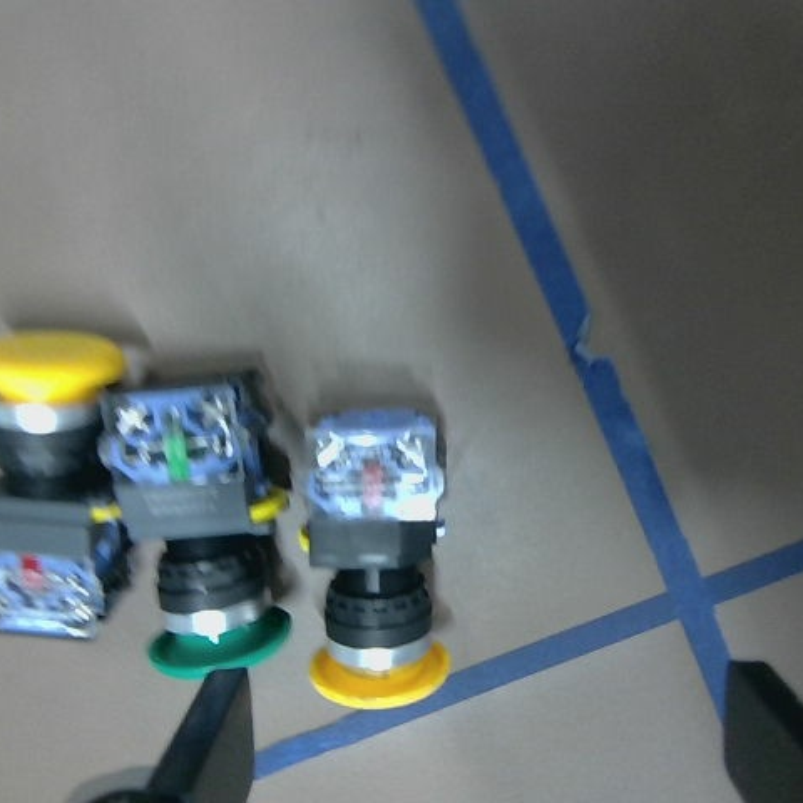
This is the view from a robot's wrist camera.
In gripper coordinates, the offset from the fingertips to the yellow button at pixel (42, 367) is 11 cm left, 6 cm up and 4 cm forward.
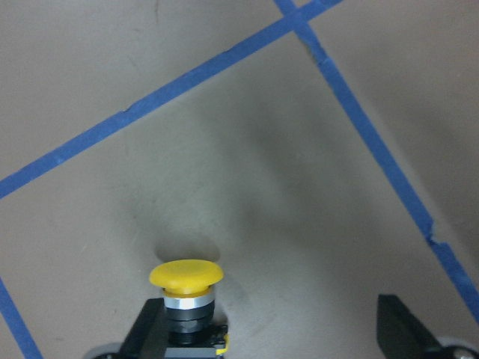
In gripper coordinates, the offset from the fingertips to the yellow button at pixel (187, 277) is 4 cm left, 1 cm up and 1 cm forward.
